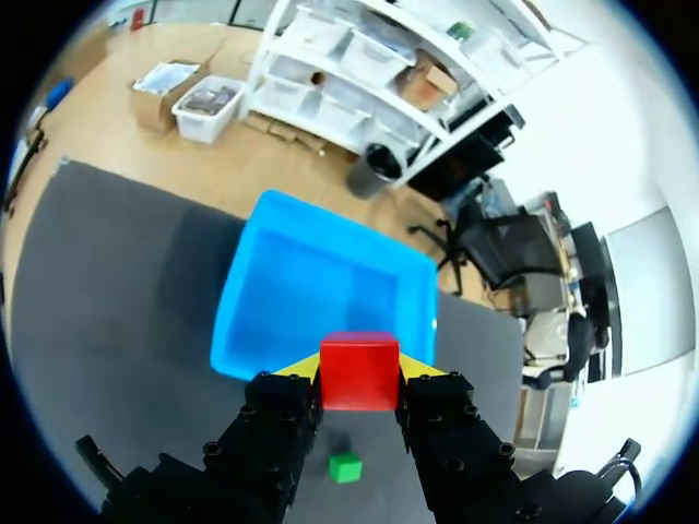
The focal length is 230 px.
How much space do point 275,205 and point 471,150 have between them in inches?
56.04

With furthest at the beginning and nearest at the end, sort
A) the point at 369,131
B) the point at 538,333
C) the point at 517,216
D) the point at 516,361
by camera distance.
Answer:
the point at 538,333 > the point at 369,131 > the point at 517,216 > the point at 516,361

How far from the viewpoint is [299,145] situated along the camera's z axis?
1.234 m

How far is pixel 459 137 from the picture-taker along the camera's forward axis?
1023mm

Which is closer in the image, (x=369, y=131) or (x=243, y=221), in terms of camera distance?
(x=243, y=221)

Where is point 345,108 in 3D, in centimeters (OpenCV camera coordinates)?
(-7.1, -82.2, 99.0)

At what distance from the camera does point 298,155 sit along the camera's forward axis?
3.973 ft

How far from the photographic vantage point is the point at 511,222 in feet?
2.822

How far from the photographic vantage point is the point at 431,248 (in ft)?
5.112

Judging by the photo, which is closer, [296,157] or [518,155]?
[296,157]

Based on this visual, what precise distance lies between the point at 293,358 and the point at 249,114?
142.0cm

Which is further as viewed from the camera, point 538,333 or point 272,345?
point 538,333

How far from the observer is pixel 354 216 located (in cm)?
128.2

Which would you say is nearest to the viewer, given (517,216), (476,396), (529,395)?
(476,396)

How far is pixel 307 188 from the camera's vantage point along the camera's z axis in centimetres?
118.0

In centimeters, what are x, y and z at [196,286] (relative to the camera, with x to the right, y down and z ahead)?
(-17.5, 2.1, 20.1)

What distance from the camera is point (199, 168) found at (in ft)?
2.908

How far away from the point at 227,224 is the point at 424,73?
1.062 meters

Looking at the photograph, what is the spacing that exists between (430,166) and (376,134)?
0.486m

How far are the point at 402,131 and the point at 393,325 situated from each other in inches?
52.04

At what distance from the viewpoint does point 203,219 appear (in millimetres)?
223

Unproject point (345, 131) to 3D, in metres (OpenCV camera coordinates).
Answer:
(-0.078, -0.772, 1.149)

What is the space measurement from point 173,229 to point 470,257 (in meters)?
1.263
